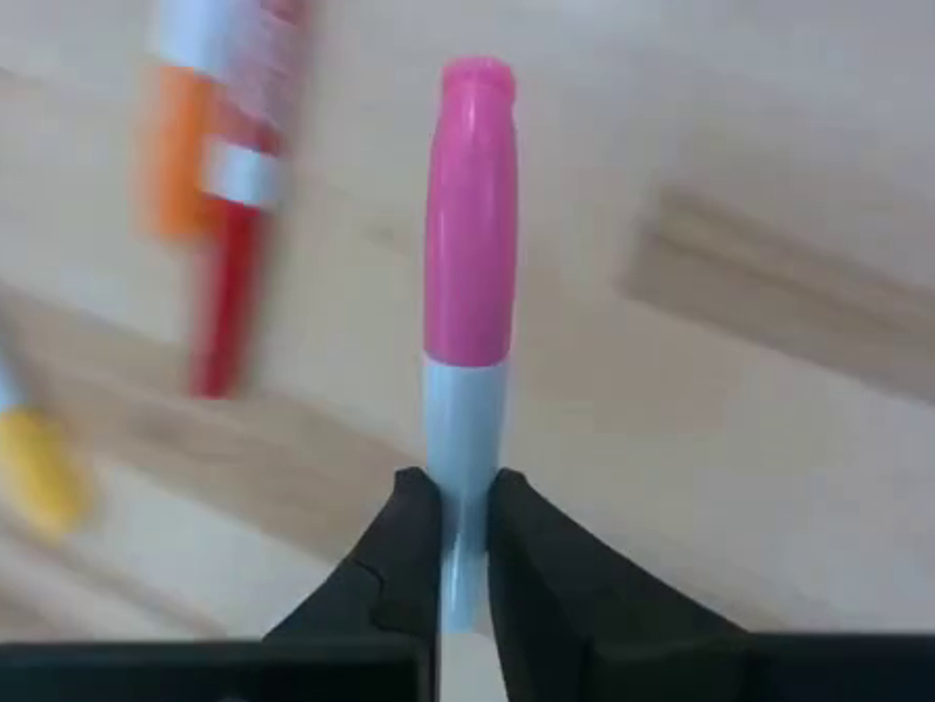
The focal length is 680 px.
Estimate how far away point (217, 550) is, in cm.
18.4
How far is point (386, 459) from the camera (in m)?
0.162
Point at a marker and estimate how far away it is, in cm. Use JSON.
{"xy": [473, 157], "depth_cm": 8.0}
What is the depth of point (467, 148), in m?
0.080
